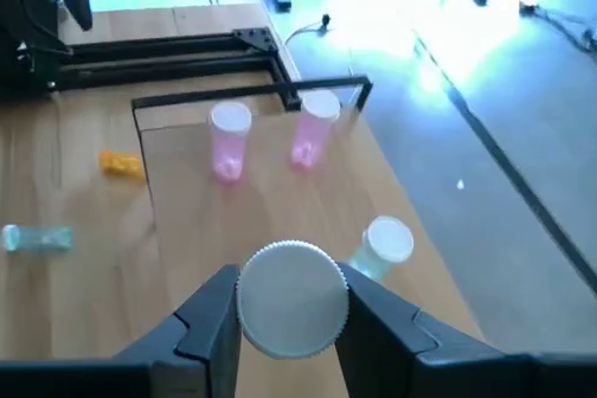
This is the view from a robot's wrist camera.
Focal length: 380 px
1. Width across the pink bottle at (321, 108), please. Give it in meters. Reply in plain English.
The span of the pink bottle at (321, 108) from edge to edge is 0.023 meters.
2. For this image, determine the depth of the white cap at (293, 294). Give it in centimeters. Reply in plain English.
From the lens, the white cap at (293, 294) is about 8.9 centimeters away.
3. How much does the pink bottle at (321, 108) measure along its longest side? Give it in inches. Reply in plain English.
The physical length of the pink bottle at (321, 108) comes to roughly 2.5 inches.
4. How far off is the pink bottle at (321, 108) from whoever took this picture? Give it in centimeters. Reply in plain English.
Along the camera's viewing axis, the pink bottle at (321, 108) is 26.3 centimeters out.
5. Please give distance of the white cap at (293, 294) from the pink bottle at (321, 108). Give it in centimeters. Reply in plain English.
As the crow flies, the white cap at (293, 294) to the pink bottle at (321, 108) is 20.0 centimeters.
